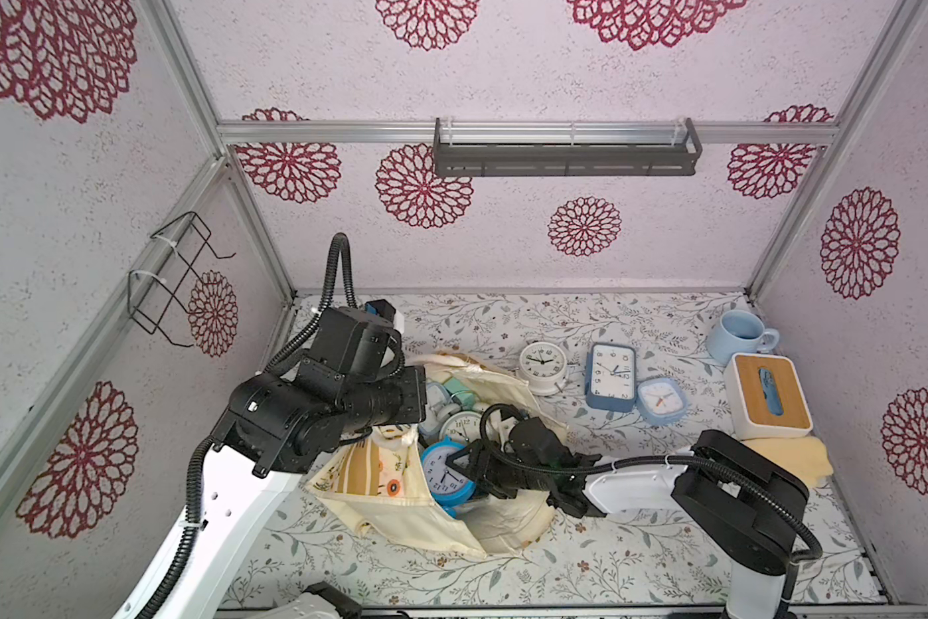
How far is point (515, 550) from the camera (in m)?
0.755
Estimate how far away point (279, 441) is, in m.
0.392
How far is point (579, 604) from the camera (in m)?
0.790
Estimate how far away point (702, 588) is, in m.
0.808
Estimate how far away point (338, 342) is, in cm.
45.0
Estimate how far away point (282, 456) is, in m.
0.396
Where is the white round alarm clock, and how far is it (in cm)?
(545, 361), 105.0 cm
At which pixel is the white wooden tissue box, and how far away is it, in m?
(756, 395), 0.978 m
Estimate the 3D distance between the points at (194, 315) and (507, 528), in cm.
68.3
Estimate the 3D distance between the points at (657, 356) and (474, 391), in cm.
43.6
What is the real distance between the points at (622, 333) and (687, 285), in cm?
25.4
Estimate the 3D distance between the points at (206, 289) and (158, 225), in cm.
16.1
